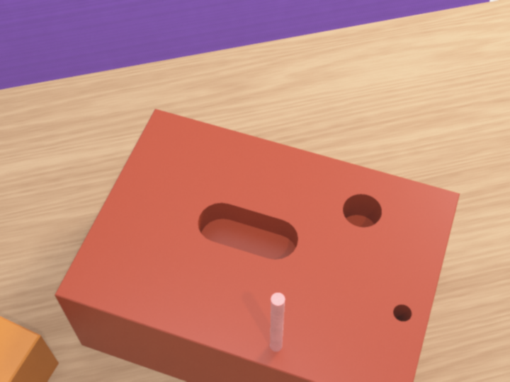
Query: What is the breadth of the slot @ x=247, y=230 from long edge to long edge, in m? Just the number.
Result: 0.023
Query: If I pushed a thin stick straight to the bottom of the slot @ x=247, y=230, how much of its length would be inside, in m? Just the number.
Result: 0.016
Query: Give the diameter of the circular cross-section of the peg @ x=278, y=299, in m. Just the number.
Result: 0.005
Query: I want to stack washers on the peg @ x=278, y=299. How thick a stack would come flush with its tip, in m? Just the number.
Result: 0.050
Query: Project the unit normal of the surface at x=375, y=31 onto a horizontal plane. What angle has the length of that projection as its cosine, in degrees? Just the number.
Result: 90
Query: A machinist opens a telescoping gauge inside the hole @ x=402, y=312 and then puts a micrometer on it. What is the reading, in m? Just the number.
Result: 0.009
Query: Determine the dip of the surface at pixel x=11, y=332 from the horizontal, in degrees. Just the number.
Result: 0
